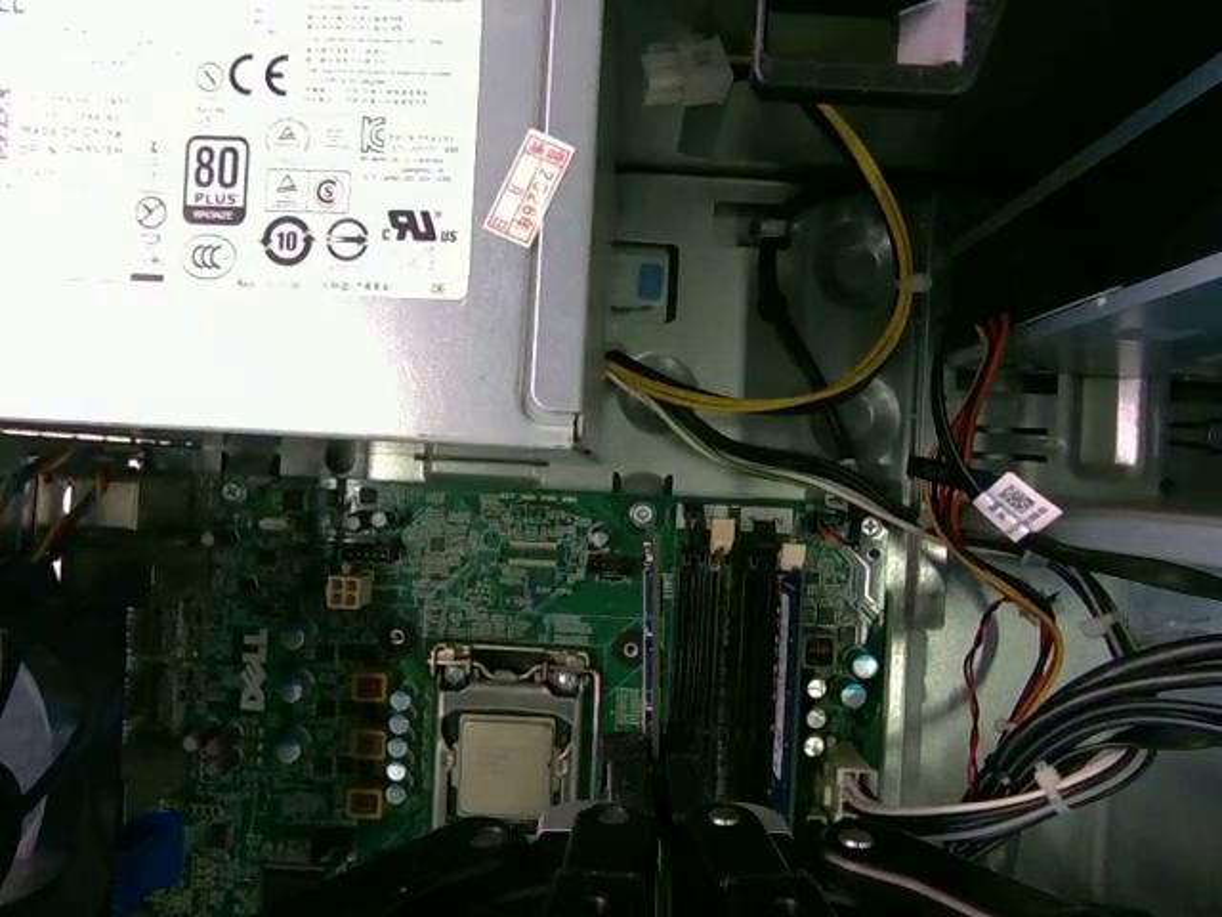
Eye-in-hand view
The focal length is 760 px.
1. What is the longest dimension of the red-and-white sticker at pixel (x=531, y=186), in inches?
About 0.6 in, I think.
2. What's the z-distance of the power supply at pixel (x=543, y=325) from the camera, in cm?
I'd estimate 10.1 cm.
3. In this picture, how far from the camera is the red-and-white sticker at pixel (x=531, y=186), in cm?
The red-and-white sticker at pixel (x=531, y=186) sits about 10.1 cm away.
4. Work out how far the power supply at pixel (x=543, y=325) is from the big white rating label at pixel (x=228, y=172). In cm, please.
Just about 4.8 cm.
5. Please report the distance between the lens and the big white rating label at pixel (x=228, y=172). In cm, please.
It's about 10.2 cm away.
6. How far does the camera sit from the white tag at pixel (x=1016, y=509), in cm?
That's 16.2 cm.
